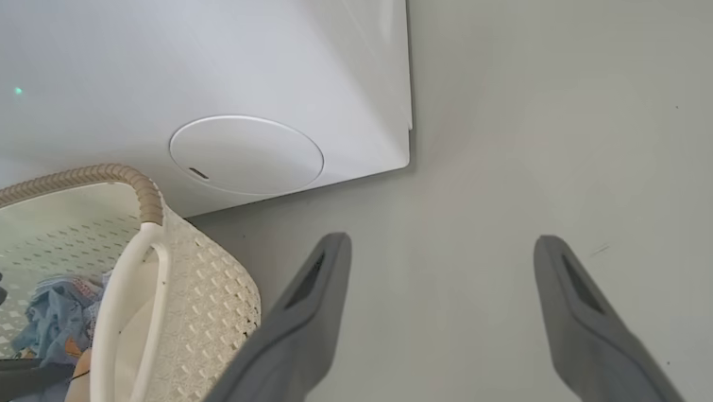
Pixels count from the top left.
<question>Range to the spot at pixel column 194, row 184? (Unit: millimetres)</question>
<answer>~379 millimetres</answer>
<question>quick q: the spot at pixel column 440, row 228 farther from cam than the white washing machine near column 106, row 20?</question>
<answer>Yes</answer>
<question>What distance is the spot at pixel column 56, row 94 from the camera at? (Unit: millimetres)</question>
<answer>~288 millimetres</answer>
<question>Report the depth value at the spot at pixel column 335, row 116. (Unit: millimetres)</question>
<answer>~305 millimetres</answer>
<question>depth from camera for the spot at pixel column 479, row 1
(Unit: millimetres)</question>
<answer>~425 millimetres</answer>
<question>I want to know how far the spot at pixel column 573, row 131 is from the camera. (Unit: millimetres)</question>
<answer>~328 millimetres</answer>
